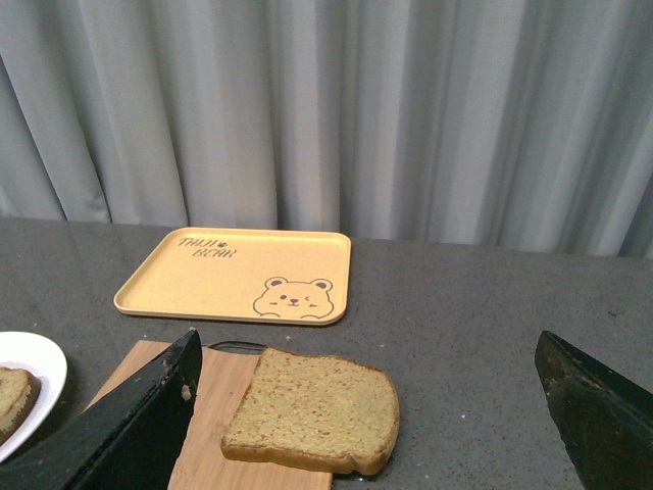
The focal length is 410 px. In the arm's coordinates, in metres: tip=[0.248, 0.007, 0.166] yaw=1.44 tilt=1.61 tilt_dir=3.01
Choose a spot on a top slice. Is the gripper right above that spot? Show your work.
Top slice: pixel (313, 412)
Going straight down, the gripper lands: below the picture
Offset right in the picture ~ -0.026 m
Offset up in the picture ~ 0.176 m
Picture right, in the arm's axes = (cos(yaw), sin(yaw)) = (cos(1.44), sin(1.44)) = (0.130, 0.991)
Picture up, in the arm's axes = (-sin(yaw), cos(yaw)) = (-0.991, 0.130)
Move = offset right * picture right + offset up * picture up = -0.026 * (0.130, 0.991) + 0.176 * (-0.991, 0.130) = (-0.178, -0.003) m
Goal = tip + move = (0.248, 0.007) + (-0.178, -0.003) = (0.070, 0.004) m
Length of the move = sqrt((-0.178)**2 + (-0.003)**2) = 0.178 m
Lined up (within 0.02 m)? 0.178 >= 0.02, so no
